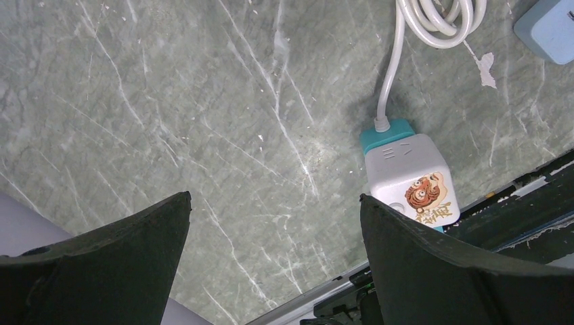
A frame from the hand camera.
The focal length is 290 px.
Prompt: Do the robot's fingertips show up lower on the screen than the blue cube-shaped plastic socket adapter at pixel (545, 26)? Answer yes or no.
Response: Yes.

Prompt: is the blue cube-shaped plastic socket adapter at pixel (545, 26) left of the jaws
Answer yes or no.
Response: No.

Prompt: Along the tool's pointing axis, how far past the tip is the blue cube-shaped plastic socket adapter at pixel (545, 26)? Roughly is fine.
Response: 13 centimeters.

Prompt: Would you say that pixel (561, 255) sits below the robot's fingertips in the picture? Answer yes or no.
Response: Yes.

